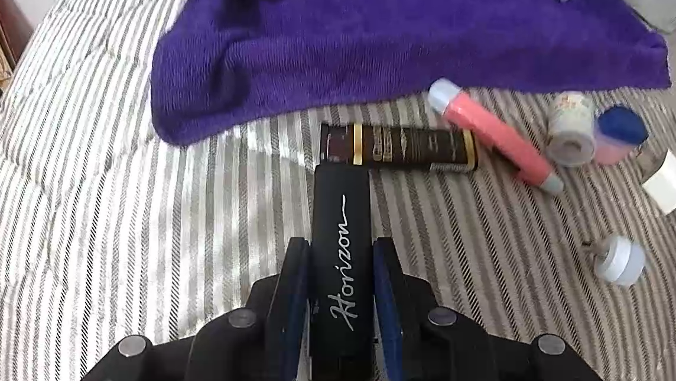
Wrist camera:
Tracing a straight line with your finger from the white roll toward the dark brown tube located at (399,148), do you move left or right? Left.
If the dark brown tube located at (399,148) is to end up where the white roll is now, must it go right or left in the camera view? Right.
